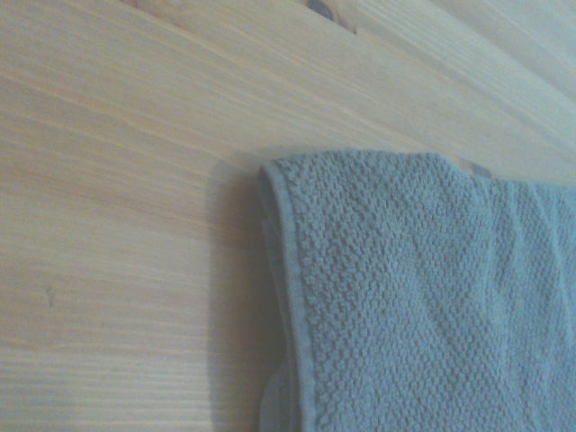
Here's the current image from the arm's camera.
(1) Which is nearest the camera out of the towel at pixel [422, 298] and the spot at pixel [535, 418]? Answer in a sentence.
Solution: The nearer to the camera, of the towel at pixel [422, 298] and the spot at pixel [535, 418], is the towel at pixel [422, 298].
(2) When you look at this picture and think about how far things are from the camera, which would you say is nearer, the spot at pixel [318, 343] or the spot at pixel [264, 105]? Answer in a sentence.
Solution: Of the two, the spot at pixel [318, 343] and the spot at pixel [264, 105], the one nearest the camera is the spot at pixel [318, 343].
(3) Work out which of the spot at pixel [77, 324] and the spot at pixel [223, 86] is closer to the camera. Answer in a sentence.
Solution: Looking at the spot at pixel [77, 324] and the spot at pixel [223, 86], what sits nearer the lens is the spot at pixel [77, 324].
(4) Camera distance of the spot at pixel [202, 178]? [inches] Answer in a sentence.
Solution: Seen from the camera, the spot at pixel [202, 178] lies at a depth of 9.1 inches.
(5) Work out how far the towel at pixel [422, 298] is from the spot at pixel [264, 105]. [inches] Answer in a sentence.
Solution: From the towel at pixel [422, 298] to the spot at pixel [264, 105] it is 4.8 inches.
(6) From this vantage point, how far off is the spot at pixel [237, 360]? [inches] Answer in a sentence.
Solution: Seen from the camera, the spot at pixel [237, 360] lies at a depth of 8.8 inches.
